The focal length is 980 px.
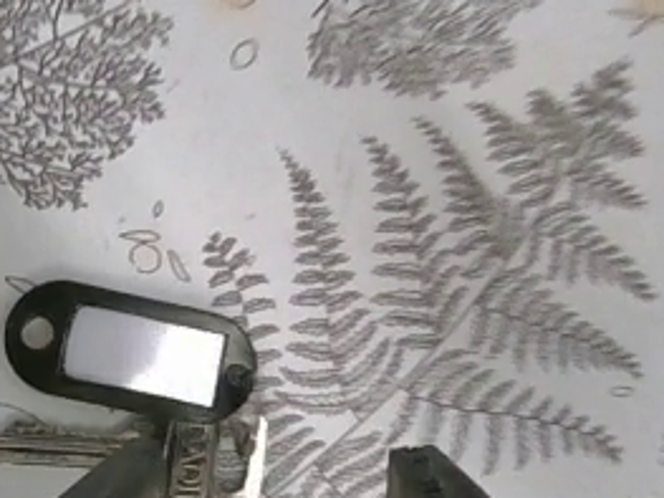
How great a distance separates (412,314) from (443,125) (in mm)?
41

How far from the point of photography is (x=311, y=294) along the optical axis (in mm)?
201

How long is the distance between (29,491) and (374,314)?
0.078m

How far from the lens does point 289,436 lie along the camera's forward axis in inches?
7.81

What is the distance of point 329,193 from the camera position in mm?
204

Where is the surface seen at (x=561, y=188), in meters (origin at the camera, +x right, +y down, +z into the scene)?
(0.050, -0.013, 0.221)

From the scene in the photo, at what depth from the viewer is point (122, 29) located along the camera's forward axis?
19.2 centimetres

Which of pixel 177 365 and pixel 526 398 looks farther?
pixel 526 398

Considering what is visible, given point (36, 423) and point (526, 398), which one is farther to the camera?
point (526, 398)

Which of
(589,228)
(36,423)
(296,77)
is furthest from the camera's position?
(589,228)

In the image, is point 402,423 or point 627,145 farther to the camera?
point 627,145

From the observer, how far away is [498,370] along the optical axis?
0.214 meters

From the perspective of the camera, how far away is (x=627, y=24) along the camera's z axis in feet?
0.748

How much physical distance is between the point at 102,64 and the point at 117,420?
2.70 inches

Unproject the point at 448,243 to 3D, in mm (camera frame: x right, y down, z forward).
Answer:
(25, -1, 212)

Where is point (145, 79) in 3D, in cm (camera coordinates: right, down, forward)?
(-3.6, -3.2, 19.3)

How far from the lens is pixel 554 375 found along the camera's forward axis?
8.58 inches

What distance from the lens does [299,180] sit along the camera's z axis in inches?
7.94

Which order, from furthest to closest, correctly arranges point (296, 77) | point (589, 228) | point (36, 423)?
point (589, 228) → point (296, 77) → point (36, 423)

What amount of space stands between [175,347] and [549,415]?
0.085 metres

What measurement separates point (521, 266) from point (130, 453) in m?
0.111

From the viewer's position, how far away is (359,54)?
0.680ft
